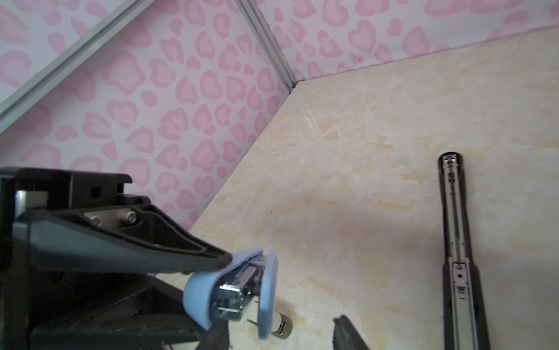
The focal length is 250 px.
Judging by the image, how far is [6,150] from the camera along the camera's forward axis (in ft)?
1.553

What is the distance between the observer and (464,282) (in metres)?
0.231

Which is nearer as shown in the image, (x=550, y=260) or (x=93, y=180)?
(x=93, y=180)

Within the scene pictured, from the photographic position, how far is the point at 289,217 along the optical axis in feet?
1.484

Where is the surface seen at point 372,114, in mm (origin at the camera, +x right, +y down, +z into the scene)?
(189, -112, 505)

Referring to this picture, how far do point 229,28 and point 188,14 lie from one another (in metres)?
0.116

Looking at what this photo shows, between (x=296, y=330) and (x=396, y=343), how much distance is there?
4.81 inches

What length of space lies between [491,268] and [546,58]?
322 mm

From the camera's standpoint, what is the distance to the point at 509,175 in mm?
294

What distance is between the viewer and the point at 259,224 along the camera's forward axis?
1.598ft

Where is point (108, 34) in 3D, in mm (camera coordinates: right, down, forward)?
(-357, -272, 527)

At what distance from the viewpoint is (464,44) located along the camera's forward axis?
1.631 ft

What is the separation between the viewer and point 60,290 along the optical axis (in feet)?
0.373

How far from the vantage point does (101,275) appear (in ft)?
0.448

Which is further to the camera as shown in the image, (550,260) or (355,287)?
(355,287)

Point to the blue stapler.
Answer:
(233, 293)

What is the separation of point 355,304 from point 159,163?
56.8cm

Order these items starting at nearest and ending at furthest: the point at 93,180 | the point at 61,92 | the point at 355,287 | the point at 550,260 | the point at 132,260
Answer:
the point at 132,260 < the point at 93,180 < the point at 550,260 < the point at 355,287 < the point at 61,92
